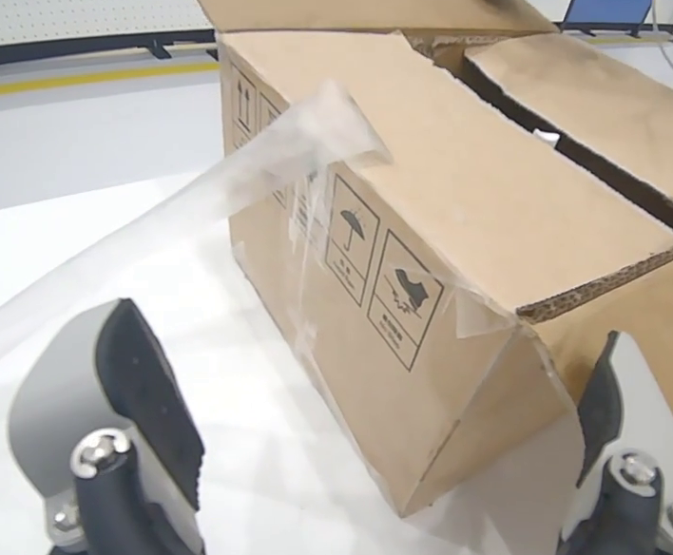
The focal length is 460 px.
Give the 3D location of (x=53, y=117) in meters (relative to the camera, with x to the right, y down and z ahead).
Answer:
(-1.067, -0.603, 1.798)

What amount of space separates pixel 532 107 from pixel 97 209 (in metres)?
0.34

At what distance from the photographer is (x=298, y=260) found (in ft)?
0.81

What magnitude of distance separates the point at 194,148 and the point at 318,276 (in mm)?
1696

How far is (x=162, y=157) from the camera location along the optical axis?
66.99 inches

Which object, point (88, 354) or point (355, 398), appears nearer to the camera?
point (88, 354)

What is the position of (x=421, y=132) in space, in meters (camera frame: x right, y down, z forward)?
(0.037, -0.062, 0.196)

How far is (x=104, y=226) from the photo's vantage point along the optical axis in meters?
0.38

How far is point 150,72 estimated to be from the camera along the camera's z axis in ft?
7.15

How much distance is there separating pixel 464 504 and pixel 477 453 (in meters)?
0.05

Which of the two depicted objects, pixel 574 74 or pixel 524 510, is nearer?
pixel 524 510

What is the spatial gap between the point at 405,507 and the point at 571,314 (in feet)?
0.50

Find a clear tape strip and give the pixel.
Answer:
(148,242)

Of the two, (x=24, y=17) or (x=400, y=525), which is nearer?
(x=400, y=525)

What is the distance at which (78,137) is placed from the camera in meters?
1.72

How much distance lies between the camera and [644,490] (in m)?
0.07

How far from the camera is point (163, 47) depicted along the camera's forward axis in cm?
229.9

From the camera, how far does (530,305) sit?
0.12 metres
